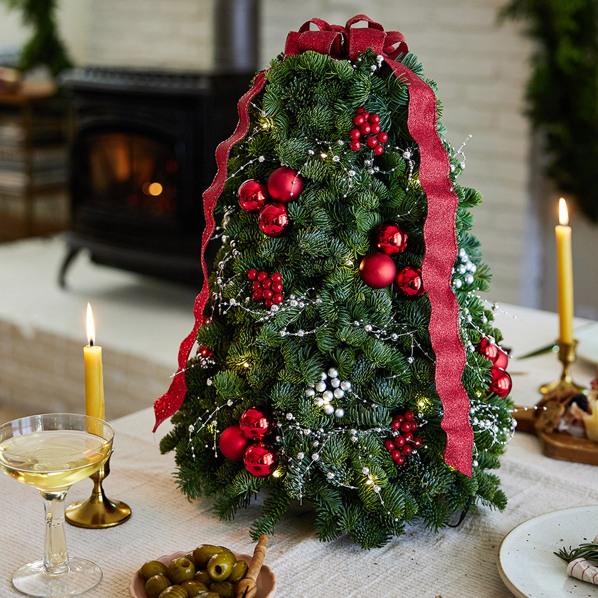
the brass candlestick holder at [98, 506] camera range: 1.36m.
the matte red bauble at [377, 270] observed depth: 1.28m.
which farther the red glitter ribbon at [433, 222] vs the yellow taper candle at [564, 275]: The yellow taper candle.
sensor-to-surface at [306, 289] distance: 1.31m.
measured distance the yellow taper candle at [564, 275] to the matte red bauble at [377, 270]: 0.40m.
